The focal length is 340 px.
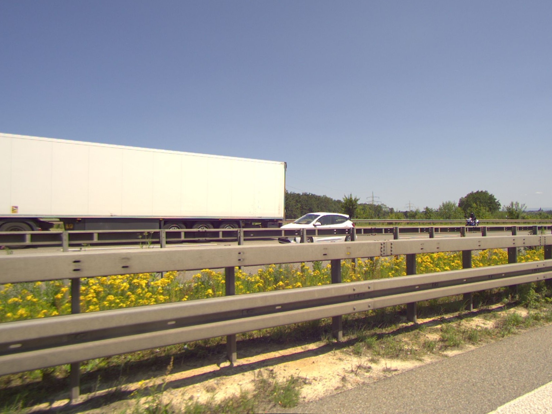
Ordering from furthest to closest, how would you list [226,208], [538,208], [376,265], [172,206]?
[538,208] → [226,208] → [172,206] → [376,265]

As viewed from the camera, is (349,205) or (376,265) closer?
(376,265)

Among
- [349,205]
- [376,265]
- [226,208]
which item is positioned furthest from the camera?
[349,205]

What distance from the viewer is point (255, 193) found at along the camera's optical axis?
17164 mm

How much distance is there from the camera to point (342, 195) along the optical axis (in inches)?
1664

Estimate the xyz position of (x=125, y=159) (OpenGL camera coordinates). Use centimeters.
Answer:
(-625, 191, -1418)

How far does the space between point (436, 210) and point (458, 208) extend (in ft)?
10.7

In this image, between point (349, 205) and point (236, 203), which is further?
point (349, 205)

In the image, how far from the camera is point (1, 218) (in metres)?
13.4

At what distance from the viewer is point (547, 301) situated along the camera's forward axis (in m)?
5.61

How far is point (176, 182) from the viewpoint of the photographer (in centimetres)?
1522

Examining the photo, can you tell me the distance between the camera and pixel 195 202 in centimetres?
1566

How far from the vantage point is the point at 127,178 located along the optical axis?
14.2 metres

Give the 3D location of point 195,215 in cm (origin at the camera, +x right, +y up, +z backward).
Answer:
(-372, -36, -1572)

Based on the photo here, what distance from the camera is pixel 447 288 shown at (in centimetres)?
442

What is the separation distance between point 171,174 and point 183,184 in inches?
26.7

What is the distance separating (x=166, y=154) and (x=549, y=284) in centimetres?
1373

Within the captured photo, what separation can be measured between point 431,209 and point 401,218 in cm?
1870

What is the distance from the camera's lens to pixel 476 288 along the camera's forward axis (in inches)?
189

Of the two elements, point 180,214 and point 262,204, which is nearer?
point 180,214

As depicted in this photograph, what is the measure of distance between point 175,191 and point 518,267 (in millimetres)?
12993

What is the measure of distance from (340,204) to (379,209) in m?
5.47

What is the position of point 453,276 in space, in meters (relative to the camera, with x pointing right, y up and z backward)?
(2.38, -0.89, -4.52)
